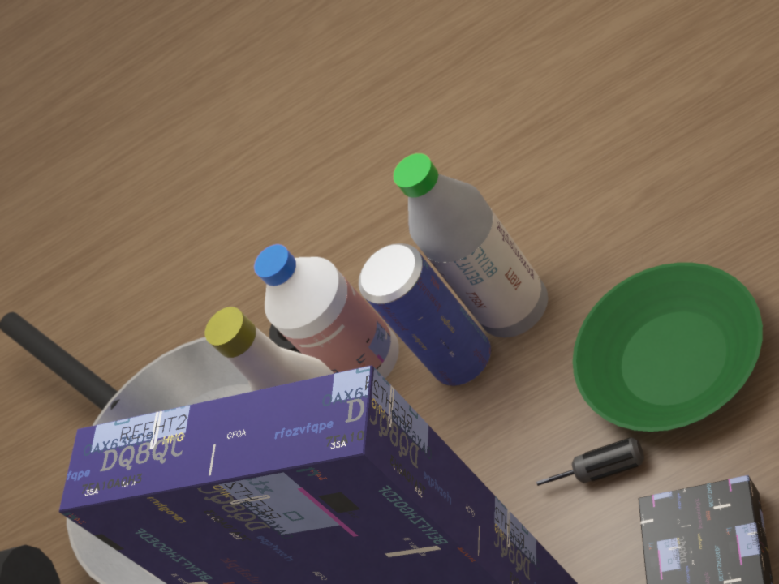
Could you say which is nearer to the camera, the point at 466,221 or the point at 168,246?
the point at 466,221

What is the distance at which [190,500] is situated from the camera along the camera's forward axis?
75.9 cm

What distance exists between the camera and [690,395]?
987 millimetres

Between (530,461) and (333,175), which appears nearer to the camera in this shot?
(530,461)

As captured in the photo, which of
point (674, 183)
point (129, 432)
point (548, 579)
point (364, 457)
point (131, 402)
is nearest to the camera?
point (364, 457)

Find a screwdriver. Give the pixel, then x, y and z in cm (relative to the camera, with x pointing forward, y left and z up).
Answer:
[604, 461], at (97.1, -15.3, -12.1)

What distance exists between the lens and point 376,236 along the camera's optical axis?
48.55 inches

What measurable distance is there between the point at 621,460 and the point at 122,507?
37.1 cm

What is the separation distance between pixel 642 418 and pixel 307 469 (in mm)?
346

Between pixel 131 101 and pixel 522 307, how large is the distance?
2.121 feet

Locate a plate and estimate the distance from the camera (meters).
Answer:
(667, 346), 1.018 meters

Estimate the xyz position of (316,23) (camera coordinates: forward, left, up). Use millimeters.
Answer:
(1452, 77, 286)

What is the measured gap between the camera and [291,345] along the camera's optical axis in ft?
3.876

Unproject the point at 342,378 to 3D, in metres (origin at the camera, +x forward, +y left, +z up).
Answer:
(0.736, 0.025, -0.047)

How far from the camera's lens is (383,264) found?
1.018 m

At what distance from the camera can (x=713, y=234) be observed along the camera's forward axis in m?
1.060

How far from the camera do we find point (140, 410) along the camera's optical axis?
3.997 feet

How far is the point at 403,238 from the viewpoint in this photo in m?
1.216

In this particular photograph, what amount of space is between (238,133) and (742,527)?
2.374ft
